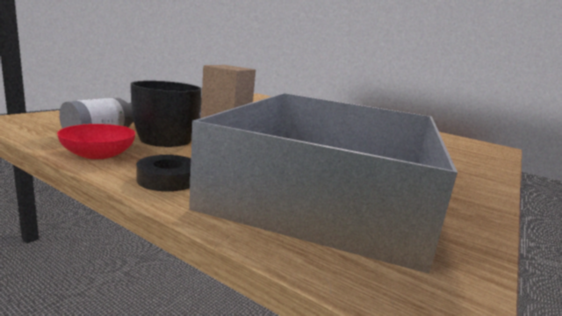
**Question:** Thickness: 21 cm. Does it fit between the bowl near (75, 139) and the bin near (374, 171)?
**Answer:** No

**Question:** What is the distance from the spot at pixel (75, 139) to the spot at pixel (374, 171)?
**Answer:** Approximately 39 cm

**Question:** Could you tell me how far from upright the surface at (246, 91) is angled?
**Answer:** Approximately 0°

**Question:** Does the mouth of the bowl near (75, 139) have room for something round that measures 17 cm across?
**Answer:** No

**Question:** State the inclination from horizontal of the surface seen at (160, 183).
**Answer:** Approximately 90°

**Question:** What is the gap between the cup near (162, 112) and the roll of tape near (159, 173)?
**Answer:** Approximately 8 cm

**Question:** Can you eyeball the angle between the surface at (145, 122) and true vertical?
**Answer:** Approximately 9°

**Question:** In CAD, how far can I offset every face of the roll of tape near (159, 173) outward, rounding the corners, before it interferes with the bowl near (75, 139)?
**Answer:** Approximately 4 cm

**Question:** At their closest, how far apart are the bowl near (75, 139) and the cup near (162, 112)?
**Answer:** Approximately 2 cm

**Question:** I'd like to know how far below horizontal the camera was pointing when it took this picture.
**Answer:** Approximately 18°

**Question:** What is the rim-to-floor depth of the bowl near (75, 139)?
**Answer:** Approximately 2 cm

